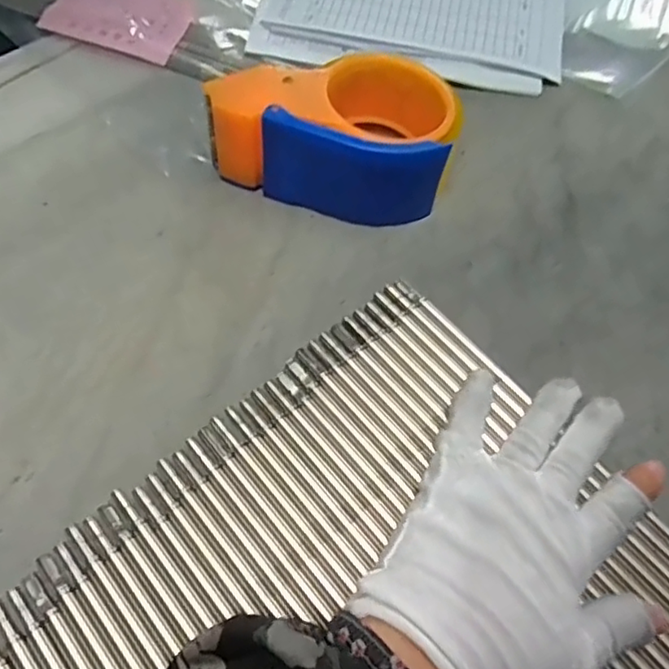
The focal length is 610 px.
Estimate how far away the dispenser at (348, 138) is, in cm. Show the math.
Edge pixels: (208, 131), (460, 131)
Real size ≈ 14.9 cm
Size in the image = 460 − 208 = 252 px
Depth = focal length × real size ÷ size in the image = 610 × 14.9 ÷ 252 = 36.1 cm
